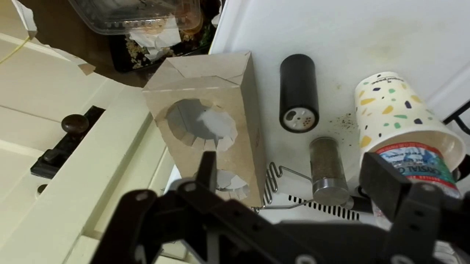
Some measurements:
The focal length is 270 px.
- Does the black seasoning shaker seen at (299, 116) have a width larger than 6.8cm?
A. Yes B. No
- B
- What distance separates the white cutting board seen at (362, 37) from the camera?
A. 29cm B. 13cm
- A
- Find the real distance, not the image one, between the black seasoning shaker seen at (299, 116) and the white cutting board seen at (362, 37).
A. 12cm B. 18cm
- A
